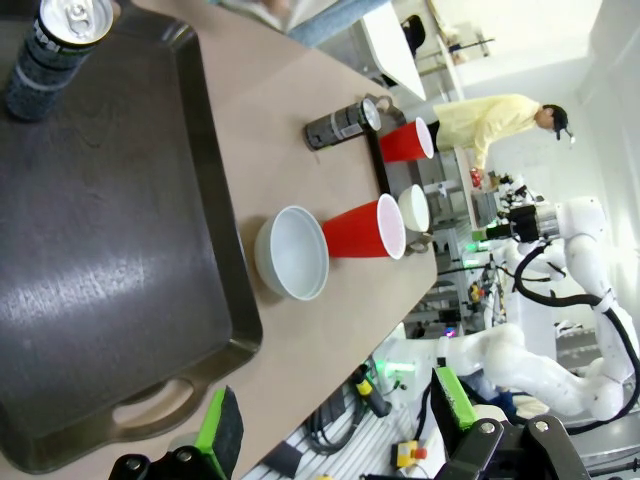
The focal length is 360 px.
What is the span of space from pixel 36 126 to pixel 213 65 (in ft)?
0.807

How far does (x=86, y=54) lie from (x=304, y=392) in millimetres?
447

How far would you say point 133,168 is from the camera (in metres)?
0.305

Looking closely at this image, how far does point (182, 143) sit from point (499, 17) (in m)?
4.259

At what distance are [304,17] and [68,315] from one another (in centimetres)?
56.6

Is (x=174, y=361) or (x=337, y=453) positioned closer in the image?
(x=174, y=361)

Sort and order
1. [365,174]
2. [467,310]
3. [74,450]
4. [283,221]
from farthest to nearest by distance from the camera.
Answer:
[467,310]
[365,174]
[283,221]
[74,450]

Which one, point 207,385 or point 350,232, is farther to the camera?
point 350,232

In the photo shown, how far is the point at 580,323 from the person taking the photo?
358.6 centimetres

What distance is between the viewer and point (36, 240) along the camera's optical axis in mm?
220

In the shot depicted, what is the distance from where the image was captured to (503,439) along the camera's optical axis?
8.5 cm

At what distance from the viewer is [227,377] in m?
0.360

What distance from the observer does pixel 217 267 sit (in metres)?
0.379

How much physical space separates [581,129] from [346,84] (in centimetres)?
435.6

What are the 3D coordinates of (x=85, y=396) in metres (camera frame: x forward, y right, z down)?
(0.233, -0.181, 0.119)

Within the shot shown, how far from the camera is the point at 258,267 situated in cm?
40.4

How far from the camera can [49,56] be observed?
0.504 ft

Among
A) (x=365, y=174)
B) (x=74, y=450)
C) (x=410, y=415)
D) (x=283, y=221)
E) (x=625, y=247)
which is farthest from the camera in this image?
(x=625, y=247)

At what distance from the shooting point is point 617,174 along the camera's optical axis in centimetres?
314.1

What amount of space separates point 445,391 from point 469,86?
162.80 inches

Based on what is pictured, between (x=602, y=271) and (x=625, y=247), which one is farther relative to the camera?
(x=625, y=247)

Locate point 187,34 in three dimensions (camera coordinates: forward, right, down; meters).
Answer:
(0.346, -0.142, -0.242)

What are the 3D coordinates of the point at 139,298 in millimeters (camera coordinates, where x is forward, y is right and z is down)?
(297, -154, 45)
